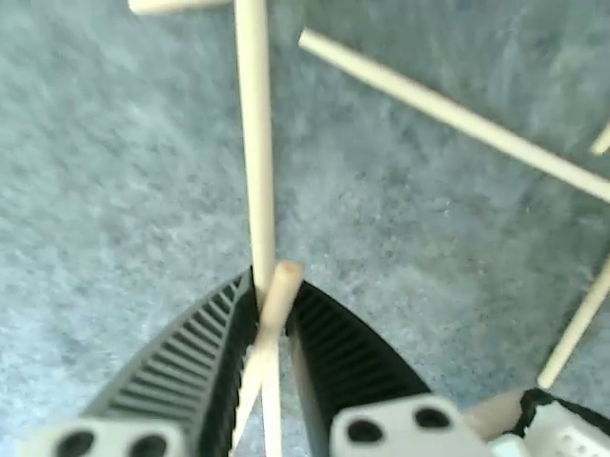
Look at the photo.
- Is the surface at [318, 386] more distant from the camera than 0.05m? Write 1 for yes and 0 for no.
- 1
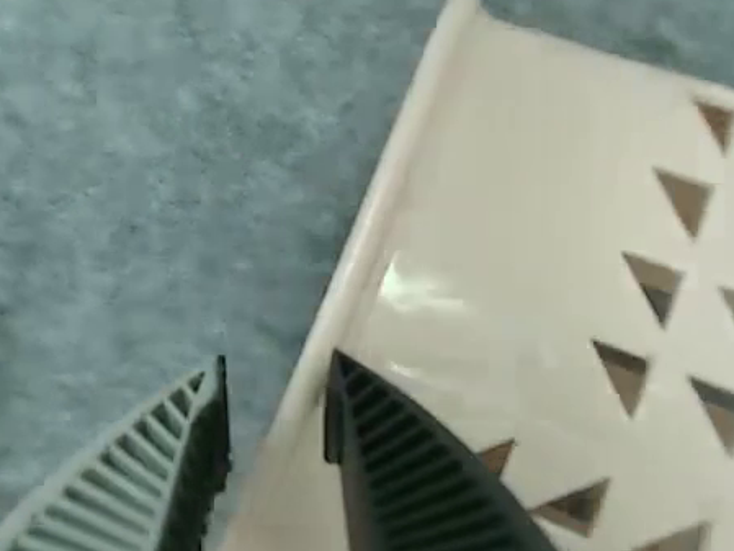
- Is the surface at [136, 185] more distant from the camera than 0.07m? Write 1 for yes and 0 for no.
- 1
